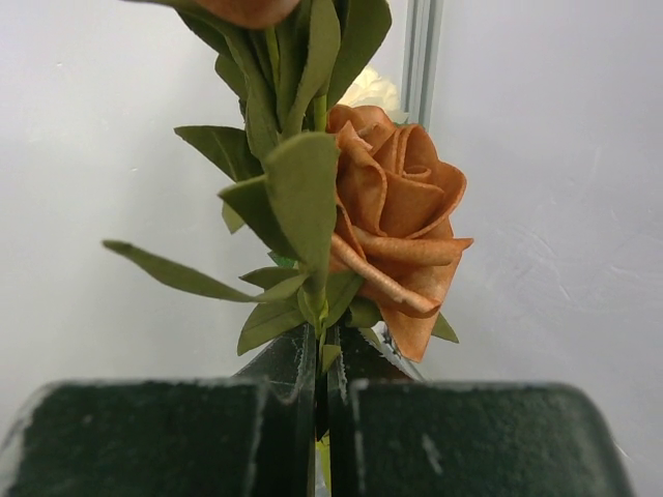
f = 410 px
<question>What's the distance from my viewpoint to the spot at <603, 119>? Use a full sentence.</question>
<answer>The spot at <603, 119> lies at roughly 34 centimeters from the camera.</answer>
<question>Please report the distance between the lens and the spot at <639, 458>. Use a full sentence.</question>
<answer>From where the picture was taken, the spot at <639, 458> is about 39 centimeters away.</answer>
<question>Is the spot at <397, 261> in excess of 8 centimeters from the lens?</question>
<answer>Yes</answer>
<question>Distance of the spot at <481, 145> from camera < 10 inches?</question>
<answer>No</answer>
